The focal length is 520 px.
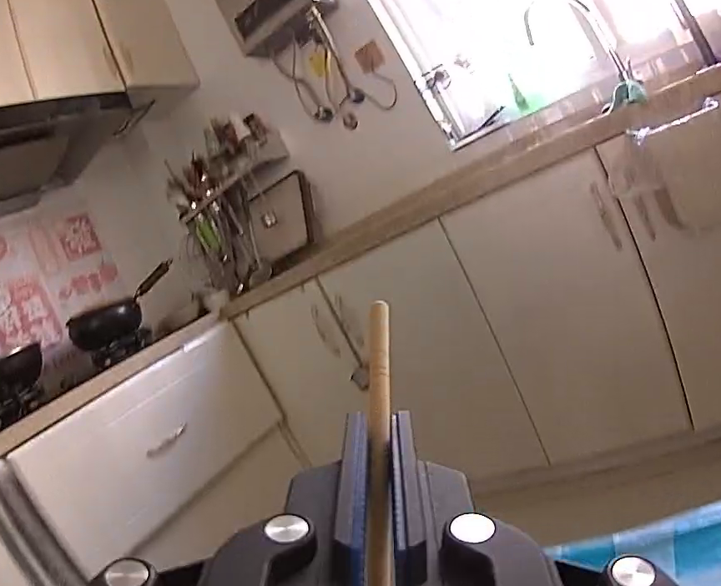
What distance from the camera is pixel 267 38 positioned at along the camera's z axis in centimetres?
156.2

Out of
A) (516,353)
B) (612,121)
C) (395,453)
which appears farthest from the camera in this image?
(516,353)

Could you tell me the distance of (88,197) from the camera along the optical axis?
181.5 centimetres

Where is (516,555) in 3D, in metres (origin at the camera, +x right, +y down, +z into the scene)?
(0.023, 0.040, 0.068)

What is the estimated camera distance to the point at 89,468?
3.211 feet

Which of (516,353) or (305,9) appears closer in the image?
(516,353)

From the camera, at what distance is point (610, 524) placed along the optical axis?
3.076ft

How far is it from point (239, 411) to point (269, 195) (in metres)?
0.822

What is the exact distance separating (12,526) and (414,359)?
962mm

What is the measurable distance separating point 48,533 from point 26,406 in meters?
0.384

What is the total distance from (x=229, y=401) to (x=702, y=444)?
4.027 ft

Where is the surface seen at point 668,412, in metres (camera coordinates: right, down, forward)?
(0.684, 0.265, 0.976)

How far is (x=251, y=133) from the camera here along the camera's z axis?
5.861ft

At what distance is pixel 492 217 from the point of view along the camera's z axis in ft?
3.406

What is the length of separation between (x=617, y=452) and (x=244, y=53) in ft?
5.459

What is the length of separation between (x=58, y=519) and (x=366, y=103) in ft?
4.941

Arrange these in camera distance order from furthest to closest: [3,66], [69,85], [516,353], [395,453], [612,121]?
1. [69,85]
2. [3,66]
3. [516,353]
4. [612,121]
5. [395,453]

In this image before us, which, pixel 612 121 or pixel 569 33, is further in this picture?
pixel 569 33

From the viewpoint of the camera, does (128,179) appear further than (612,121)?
Yes

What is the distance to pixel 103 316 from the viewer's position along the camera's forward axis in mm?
1411

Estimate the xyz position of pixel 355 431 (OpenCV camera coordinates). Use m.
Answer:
(-0.001, 0.030, 0.110)

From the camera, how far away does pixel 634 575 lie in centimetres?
5.9

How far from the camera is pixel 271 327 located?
1418 mm
